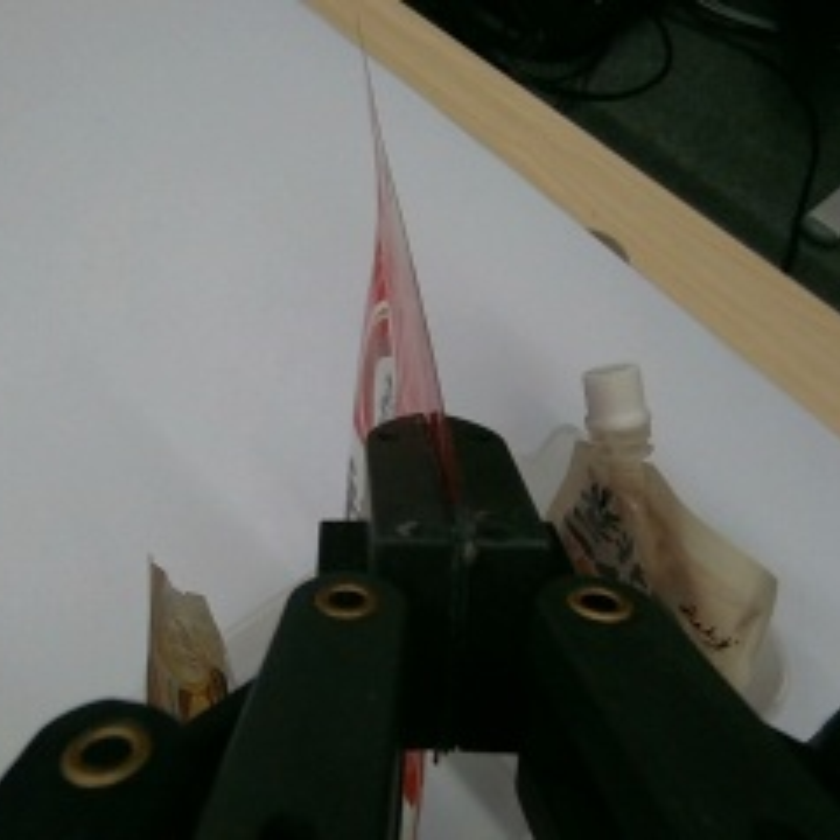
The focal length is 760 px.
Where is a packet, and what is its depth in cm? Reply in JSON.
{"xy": [635, 533], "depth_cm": 23.6}
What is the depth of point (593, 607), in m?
0.073
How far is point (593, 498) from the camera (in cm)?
26.0
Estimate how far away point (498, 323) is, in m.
0.443
